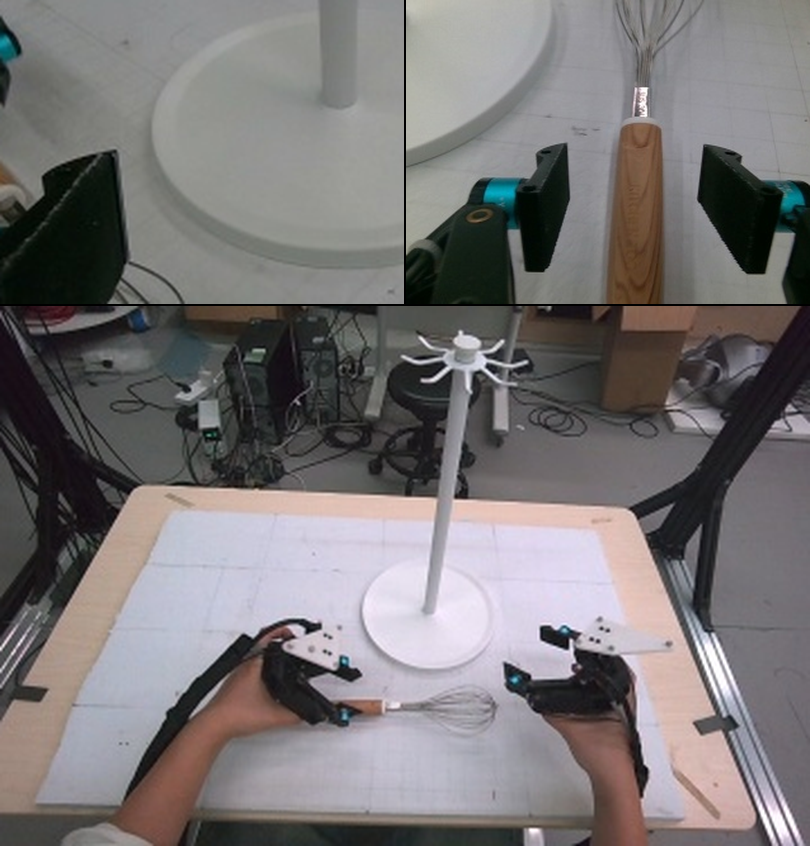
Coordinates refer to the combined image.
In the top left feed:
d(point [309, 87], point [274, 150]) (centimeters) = 5.6
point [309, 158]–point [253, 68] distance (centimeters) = 8.7
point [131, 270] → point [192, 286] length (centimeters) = 3.0
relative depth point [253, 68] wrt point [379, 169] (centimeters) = 8.0
